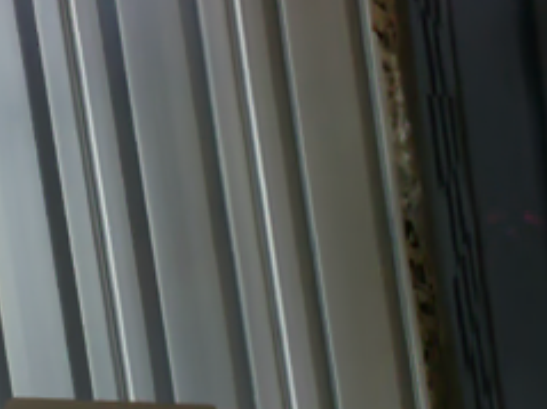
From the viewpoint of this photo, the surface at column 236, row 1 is 50.4 centimeters away.
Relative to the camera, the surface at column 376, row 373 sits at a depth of 52.2 centimeters.
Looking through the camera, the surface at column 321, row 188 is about 51.3 centimeters away.
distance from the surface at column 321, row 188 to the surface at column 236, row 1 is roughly 10.0 centimeters
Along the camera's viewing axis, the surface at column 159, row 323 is 50.5 centimeters out.
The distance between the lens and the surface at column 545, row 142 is 52.9 centimeters.
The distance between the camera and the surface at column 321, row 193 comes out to 51.3 centimeters.
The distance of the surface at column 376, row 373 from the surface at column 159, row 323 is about 11.0 centimeters.
